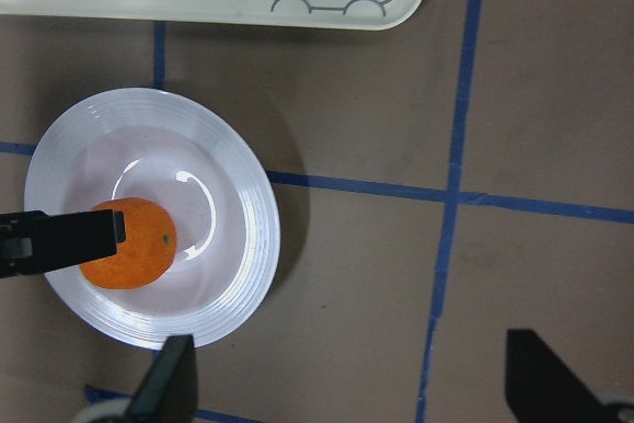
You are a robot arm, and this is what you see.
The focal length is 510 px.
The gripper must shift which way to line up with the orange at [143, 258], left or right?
Left

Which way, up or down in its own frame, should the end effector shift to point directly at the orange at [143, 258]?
Down

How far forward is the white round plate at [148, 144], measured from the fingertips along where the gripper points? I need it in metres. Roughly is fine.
About 0.26 metres

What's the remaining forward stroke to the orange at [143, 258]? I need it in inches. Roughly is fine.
About 8 inches

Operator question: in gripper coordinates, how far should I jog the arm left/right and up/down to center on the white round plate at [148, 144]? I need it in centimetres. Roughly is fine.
Left by 15 centimetres, up by 5 centimetres

